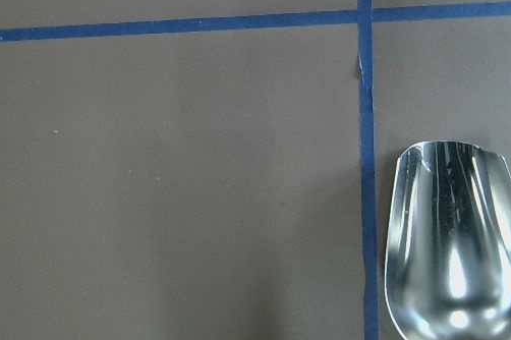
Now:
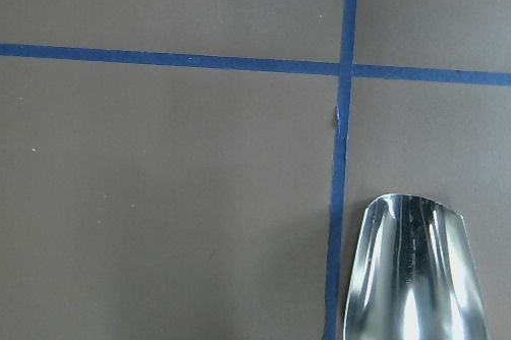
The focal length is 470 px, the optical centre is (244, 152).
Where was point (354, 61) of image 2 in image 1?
[373, 5]
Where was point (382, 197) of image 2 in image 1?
[414, 146]
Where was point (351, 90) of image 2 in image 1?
[372, 36]
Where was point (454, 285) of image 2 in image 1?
[501, 231]
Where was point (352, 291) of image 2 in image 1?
[390, 246]
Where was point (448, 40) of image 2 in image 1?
out of view
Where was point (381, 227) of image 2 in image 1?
[416, 177]
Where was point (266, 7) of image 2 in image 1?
out of view
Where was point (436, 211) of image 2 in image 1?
[475, 155]
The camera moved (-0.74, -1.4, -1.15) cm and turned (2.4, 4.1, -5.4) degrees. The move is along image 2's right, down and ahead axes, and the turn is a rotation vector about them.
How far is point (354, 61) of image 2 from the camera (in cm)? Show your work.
In image 1: (373, 5)
Lens distortion: small
Without the rotation = (373, 5) rotated by (-2.4, -4.1, 5.4) degrees = (348, 39)
Parallax in y = 39 - 61 = -22 px
Pixels from centre = 39 - 152 = -113 px
Depth = (focal length × move down - pixels from centre × move ahead) / parallax = (470 × (-1.4) - (-113) × (-1.15)) / (-22) = (-658 - 129.95) / (-22) = -787.95 / (-22) = 35.8 cm
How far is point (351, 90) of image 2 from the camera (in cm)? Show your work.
In image 1: (372, 36)
Lens distortion: small
Without the rotation = (372, 36) rotated by (-2.4, -4.1, 5.4) degrees = (345, 69)
Parallax in y = 69 - 90 = -21 px
Pixels from centre = 69 - 152 = -83 px
Depth = (focal length × move down - pixels from centre × move ahead) / parallax = (470 × (-1.4) - (-83) × (-1.15)) / (-21) = (-658 - 95.45) / (-21) = -753.45 / (-21) = 35.9 cm
